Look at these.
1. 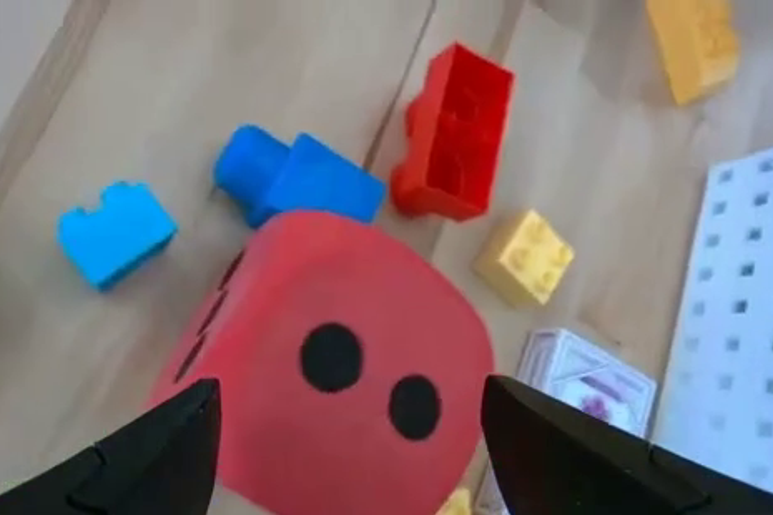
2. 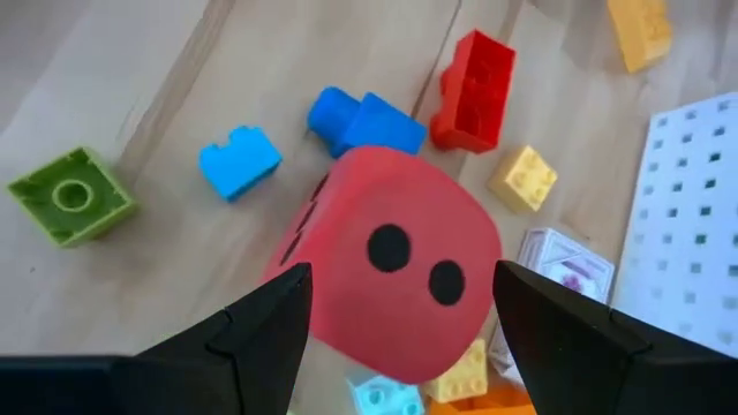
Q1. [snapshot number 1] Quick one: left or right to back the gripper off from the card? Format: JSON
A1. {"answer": "left"}

